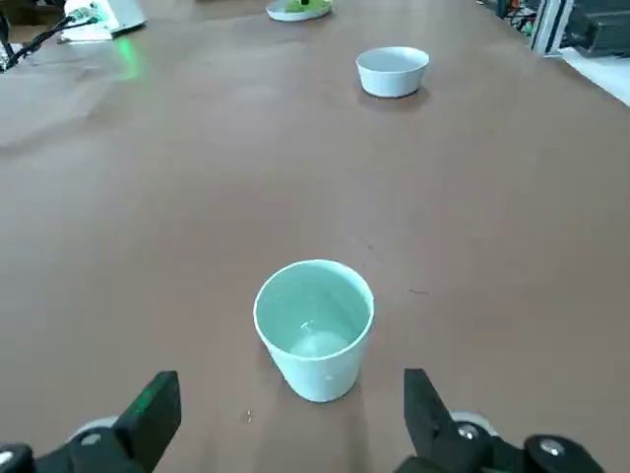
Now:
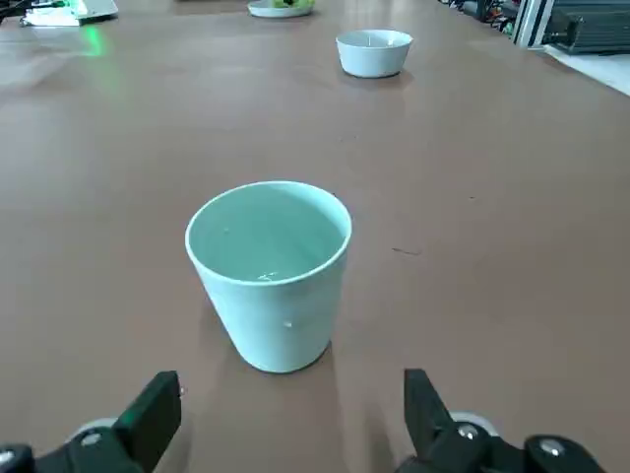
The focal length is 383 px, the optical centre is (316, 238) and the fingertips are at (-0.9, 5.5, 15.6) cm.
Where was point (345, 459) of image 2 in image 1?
[371, 469]
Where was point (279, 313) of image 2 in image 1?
[323, 372]
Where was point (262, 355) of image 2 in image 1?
[309, 392]
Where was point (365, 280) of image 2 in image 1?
[386, 320]
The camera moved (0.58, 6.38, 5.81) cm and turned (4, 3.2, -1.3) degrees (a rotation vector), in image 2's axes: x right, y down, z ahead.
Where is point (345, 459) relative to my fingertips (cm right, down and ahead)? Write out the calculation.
In image 1: (371, 469)
Lens distortion: small
Corrected for the turn = (371, 469) rotated by (-4, -3.2, 1.3) degrees = (346, 507)
Disparity in y = 507 − 459 = 48 px
Pixels from centre = 507 − 238 = 269 px
Depth = (focal length × move down − pixels from centre × move ahead) / disparity = (383 × 6.38 − 269 × 5.81) / 48 = (2443.54 − 1562.89) / 48 = 880.65 / 48 = 18.3 cm
Right of the camera = (x − centre x) × depth / focal length = (345 − 316) × 18.3 / 383 = 1.4 cm
Down from the camera = (y − centre y) × depth / focal length = (459 − 238) × 18.3 / 383 = 10.6 cm
Offset = (right, down, depth) − fingertips = (1.4, 10.6, 18.3) − (-0.9, 5.5, 15.6) = (2.3, 5.1, 2.7) cm
Is that point where the fingertips would close? no
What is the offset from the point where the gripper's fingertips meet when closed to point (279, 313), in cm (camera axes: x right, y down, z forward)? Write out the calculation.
In image 1: (323, 372)
Lens distortion: small
Corrected for the turn = (323, 372) rotated by (-4, -3.2, 1.3) degrees = (298, 403)
Disparity in y = 403 − 313 = 90 px
Pixels from centre = 403 − 238 = 165 px
Depth = (focal length × move down − pixels from centre × move ahead) / disparity = (383 × 6.38 − 165 × 5.81) / 90 = (2443.54 − 958.65) / 90 = 1484.89 / 90 = 16.5 cm
Right of the camera = (x − centre x) × depth / focal length = (279 − 316) × 16.5 / 383 = -1.6 cm
Down from the camera = (y − centre y) × depth / focal length = (313 − 238) × 16.5 / 383 = 3.2 cm
Offset = (right, down, depth) − fingertips = (-1.6, 3.2, 16.5) − (-0.9, 5.5, 15.6) = (-0.7, -2.3, 0.9) cm
Is that point where the fingertips would close? no
